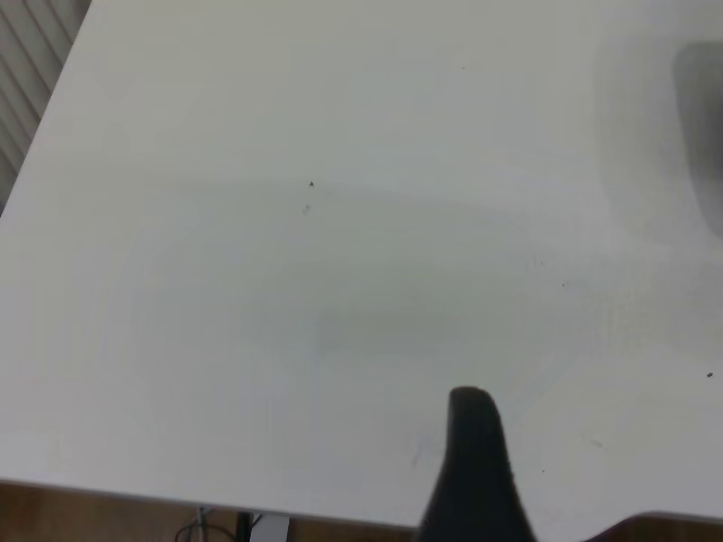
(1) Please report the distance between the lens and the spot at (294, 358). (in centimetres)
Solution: 44.5
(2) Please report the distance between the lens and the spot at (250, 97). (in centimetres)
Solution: 54.0
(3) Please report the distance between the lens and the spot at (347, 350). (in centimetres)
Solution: 44.8
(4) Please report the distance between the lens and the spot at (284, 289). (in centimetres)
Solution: 46.7
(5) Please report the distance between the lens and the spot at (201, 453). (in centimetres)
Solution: 41.8
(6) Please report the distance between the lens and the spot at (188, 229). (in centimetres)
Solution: 48.8
